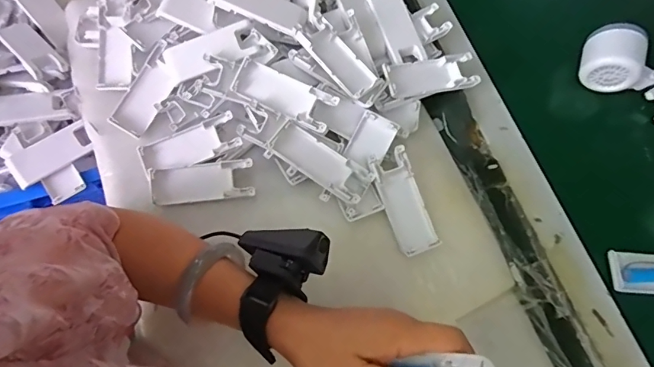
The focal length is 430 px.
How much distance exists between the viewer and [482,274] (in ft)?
1.430

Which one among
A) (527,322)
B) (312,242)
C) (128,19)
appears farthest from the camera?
(128,19)

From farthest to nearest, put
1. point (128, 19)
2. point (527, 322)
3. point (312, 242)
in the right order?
point (128, 19), point (527, 322), point (312, 242)

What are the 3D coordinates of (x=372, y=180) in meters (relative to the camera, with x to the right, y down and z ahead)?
(0.044, -0.003, 0.433)

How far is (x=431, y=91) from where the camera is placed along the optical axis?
48.8 centimetres

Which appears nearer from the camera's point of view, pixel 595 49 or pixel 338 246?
pixel 338 246

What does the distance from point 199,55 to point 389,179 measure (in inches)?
9.19

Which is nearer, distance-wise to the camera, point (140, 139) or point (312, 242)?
point (312, 242)

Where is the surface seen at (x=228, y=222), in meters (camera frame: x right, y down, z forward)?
(-0.100, 0.040, 0.429)

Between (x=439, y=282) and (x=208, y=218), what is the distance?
23.5 centimetres

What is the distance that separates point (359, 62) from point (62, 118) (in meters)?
0.349

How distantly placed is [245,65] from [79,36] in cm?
21.3

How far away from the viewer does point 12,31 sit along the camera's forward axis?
50.0 cm

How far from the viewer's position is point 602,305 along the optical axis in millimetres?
444

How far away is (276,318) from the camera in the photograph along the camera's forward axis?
30.7 centimetres

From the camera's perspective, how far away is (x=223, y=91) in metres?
0.438

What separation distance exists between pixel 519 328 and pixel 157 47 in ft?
1.509

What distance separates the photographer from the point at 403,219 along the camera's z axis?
1.411ft

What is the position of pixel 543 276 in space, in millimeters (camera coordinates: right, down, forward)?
(213, 92, 447)

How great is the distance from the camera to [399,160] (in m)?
0.442

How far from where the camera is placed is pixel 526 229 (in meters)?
0.464

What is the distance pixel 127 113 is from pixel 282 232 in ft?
0.766
